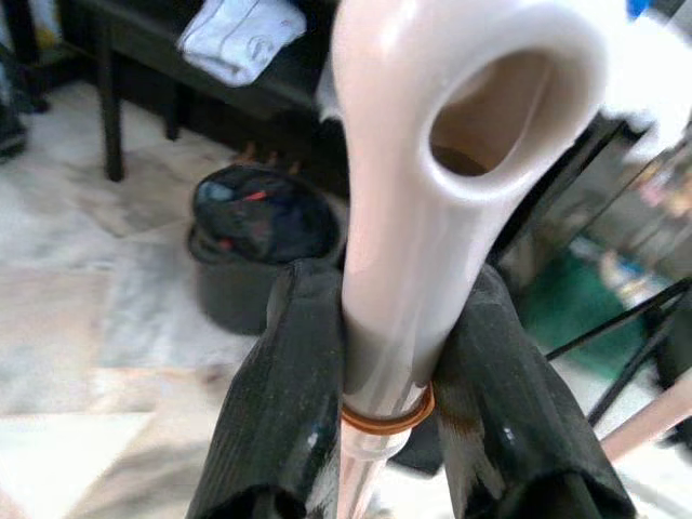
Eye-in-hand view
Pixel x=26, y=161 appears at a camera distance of 105cm.
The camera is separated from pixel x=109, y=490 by 70cm.
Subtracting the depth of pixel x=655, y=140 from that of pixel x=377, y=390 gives -67cm.
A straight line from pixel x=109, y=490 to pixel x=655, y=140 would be 107cm long.
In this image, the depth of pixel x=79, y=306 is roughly 87cm.
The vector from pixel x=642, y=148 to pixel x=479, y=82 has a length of 88cm.
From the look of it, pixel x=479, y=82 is 7cm from the camera.
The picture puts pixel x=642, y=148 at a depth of 78cm.
